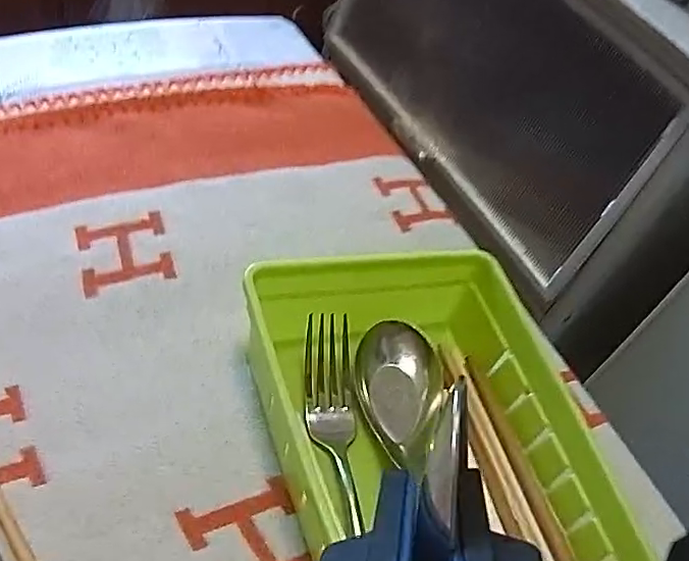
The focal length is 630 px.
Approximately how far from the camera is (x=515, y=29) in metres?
0.669

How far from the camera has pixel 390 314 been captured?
11.47 inches

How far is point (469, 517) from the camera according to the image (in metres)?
0.091

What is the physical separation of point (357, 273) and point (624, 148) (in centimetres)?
44.2

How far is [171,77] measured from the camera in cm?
40.2

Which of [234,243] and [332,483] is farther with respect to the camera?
[234,243]

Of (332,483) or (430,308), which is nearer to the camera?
(332,483)

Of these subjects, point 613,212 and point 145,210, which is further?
point 613,212

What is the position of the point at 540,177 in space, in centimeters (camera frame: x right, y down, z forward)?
(22.2, -12.0, 68.7)

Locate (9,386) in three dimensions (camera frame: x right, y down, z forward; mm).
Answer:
(-140, 41, 231)

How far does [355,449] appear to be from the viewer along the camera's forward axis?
25.5cm

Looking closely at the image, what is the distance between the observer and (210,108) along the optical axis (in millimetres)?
384

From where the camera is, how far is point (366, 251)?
0.337 m

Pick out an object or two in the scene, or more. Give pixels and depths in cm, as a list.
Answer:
- green tray (347, 287): 27.0 cm

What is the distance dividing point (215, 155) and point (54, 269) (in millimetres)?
122

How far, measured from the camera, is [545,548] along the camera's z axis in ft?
0.768

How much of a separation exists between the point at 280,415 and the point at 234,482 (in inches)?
1.56

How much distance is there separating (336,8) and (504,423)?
0.830 metres
